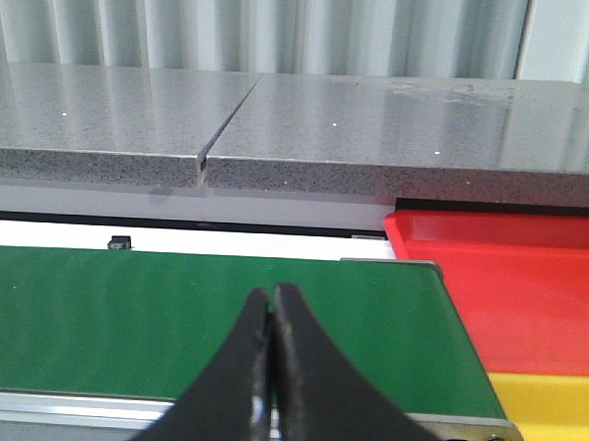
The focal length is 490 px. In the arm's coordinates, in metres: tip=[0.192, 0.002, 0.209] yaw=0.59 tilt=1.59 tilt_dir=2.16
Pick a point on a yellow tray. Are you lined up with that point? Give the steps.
Yellow tray: at (549, 405)
Where the gripper would land if it went straight down: below the picture
Error right in the picture ≈ 0.186 m
Error up in the picture ≈ 0.162 m
Picture right, in the arm's axes = (cos(yaw), sin(yaw)) = (cos(0.59), sin(0.59)) = (0.831, 0.556)
Picture up, in the arm's axes = (-sin(yaw), cos(yaw)) = (-0.556, 0.831)
Move = error right · picture right + error up · picture up = 0.186 · (0.831, 0.556) + 0.162 · (-0.556, 0.831) = (0.064, 0.238) m
Target = tip + move = (0.192, 0.002) + (0.064, 0.238) = (0.256, 0.240) m
Distance to move = √(0.064² + 0.238²) = 0.246 m
Lined up (within 0.02 m)? 0.246 ≥ 0.02, so no
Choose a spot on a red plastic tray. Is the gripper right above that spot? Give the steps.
Red plastic tray: at (510, 282)
Where the gripper would land if it went straight down: below the picture
Error right in the picture ≈ 0.239 m
Error up in the picture ≈ 0.331 m
Picture right, in the arm's axes = (cos(yaw), sin(yaw)) = (cos(0.59), sin(0.59)) = (0.831, 0.556)
Picture up, in the arm's axes = (-sin(yaw), cos(yaw)) = (-0.556, 0.831)
Move = error right · picture right + error up · picture up = 0.239 · (0.831, 0.556) + 0.331 · (-0.556, 0.831) = (0.015, 0.408) m
Target = tip + move = (0.192, 0.002) + (0.015, 0.408) = (0.207, 0.410) m
Distance to move = √(0.015² + 0.408²) = 0.408 m
Lined up (within 0.02 m)? 0.408 ≥ 0.02, so no
